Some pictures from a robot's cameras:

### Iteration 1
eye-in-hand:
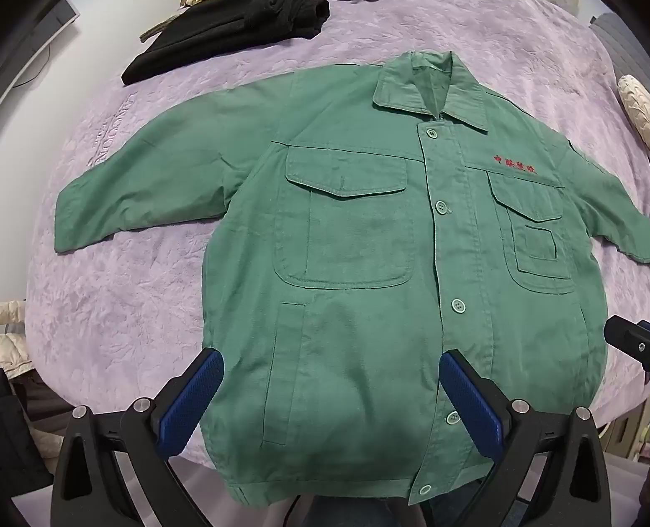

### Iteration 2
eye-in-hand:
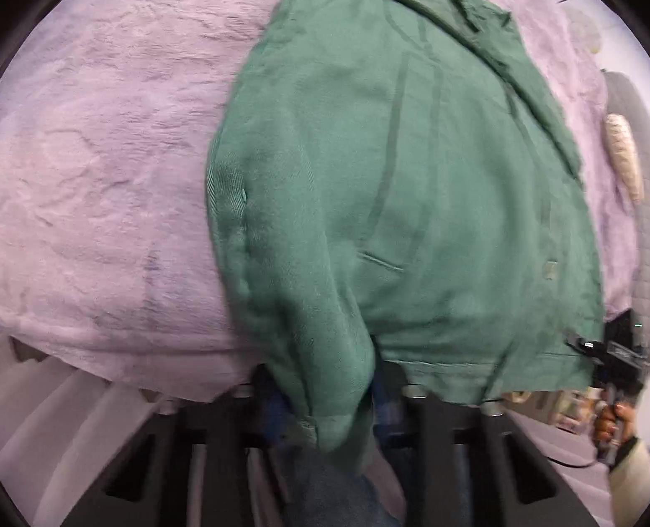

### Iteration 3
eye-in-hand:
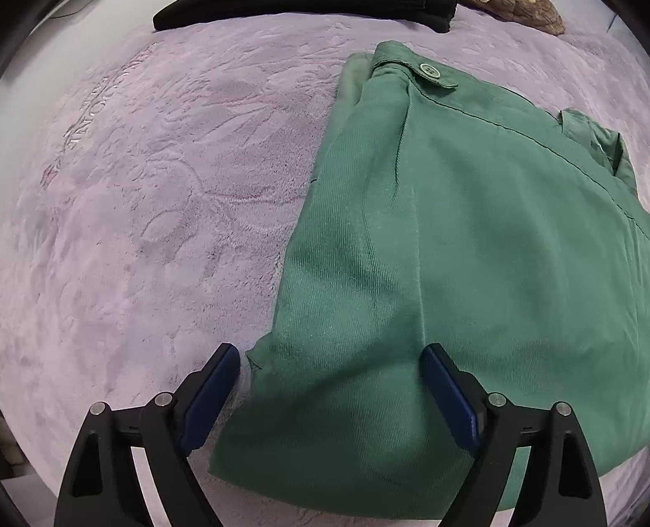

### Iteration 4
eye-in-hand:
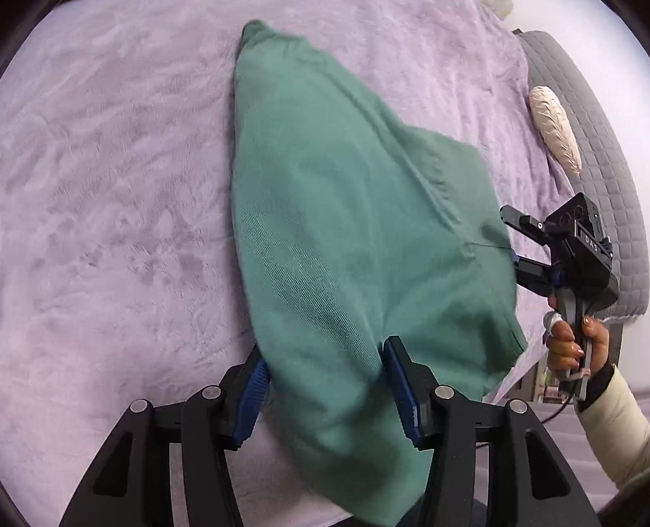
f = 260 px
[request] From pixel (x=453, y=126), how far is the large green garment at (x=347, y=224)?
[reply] approx 304 mm
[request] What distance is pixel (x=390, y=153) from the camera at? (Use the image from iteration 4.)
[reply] It's 179 mm away.
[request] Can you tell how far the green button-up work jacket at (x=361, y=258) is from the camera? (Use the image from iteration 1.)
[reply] 242 mm.
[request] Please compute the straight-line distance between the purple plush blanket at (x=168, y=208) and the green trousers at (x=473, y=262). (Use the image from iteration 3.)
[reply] ~169 mm
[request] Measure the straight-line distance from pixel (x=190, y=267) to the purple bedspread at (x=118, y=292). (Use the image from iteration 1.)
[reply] About 126 mm, straight-line.
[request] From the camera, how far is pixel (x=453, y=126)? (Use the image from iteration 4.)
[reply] It's roughly 304 mm from the lens.
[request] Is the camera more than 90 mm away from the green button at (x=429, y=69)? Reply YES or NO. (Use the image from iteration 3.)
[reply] YES
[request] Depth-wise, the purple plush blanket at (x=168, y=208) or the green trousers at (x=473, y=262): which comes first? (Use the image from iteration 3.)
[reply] The nearer one is the green trousers.
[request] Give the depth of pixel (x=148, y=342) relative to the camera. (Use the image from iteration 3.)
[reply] It's roughly 111 mm from the lens.
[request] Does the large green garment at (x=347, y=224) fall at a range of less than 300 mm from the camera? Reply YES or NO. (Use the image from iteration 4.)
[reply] YES
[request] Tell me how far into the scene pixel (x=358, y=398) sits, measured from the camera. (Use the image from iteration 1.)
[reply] Approximately 197 mm.
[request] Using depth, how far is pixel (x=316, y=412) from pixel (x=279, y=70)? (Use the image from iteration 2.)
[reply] Estimated: 130 mm.
